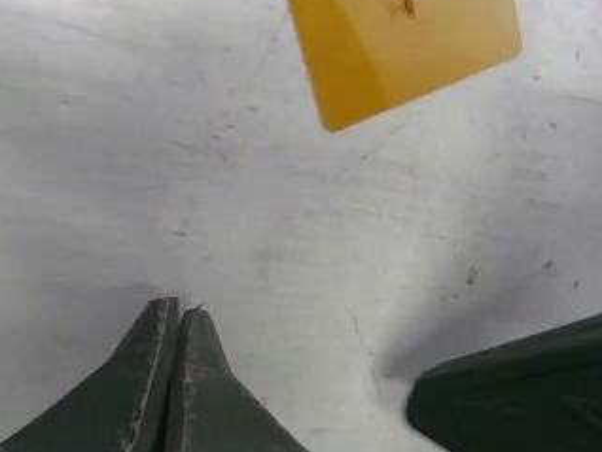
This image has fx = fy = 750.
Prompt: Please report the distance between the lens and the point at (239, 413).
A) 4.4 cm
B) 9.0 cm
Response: B)

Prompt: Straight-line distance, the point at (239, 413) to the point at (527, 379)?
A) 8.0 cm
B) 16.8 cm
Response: A)

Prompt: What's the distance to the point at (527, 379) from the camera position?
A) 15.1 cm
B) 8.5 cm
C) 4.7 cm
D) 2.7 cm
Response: A)

